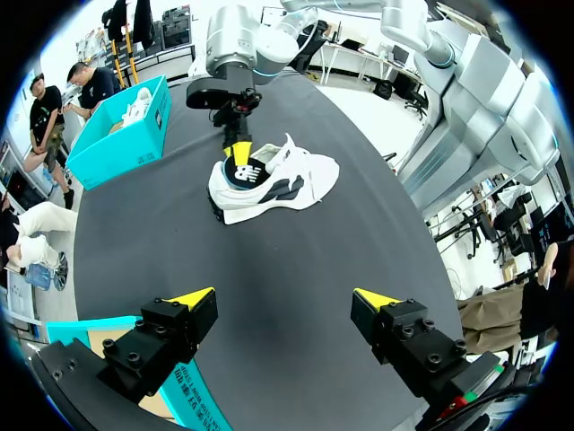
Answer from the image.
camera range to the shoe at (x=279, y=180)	33 centimetres
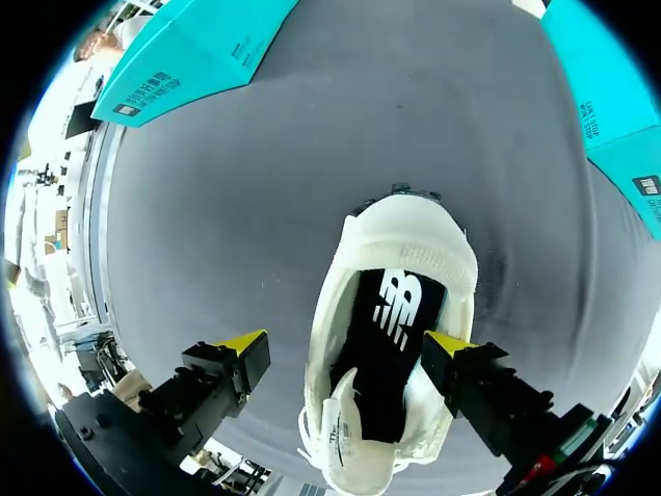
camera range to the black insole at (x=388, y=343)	14 centimetres
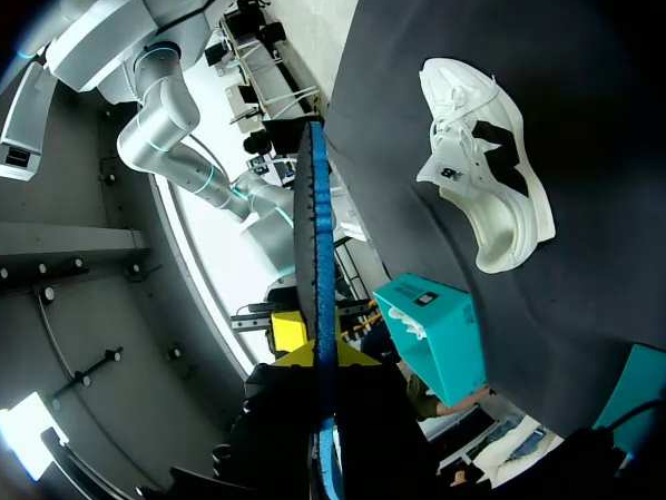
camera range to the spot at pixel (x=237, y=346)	293 centimetres
